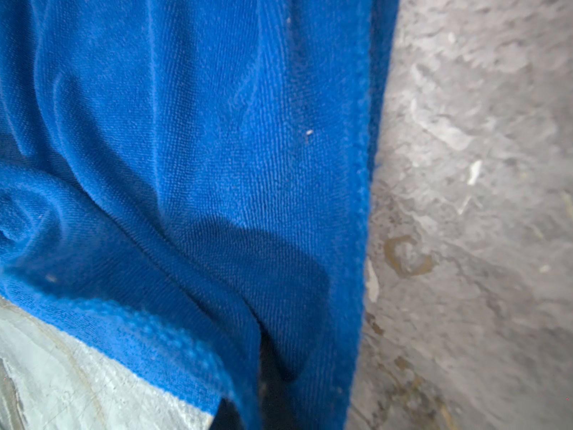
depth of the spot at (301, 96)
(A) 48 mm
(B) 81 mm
B
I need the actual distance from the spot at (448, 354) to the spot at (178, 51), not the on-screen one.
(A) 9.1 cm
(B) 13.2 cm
B
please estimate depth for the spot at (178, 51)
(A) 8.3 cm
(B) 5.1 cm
A
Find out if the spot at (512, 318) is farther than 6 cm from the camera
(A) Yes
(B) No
A
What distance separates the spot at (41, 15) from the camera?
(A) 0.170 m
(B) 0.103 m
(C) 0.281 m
B
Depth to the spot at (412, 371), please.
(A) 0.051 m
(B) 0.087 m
B
